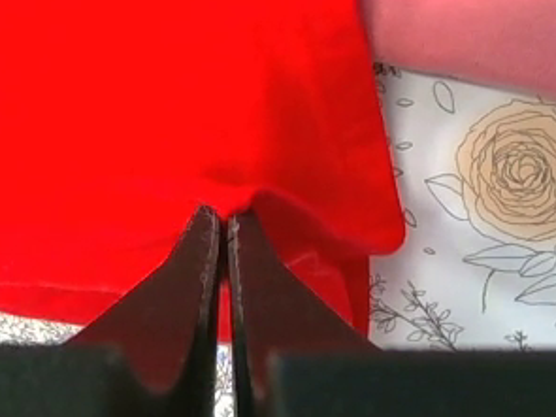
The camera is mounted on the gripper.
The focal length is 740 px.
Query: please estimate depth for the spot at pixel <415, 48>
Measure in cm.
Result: 18.4cm
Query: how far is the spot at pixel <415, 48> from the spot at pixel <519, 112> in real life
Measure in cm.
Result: 4.2cm
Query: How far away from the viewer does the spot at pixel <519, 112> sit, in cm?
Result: 20.7cm
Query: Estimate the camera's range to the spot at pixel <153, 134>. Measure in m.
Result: 0.235m
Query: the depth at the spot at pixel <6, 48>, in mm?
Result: 258mm
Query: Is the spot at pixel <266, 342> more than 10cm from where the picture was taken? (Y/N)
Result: N
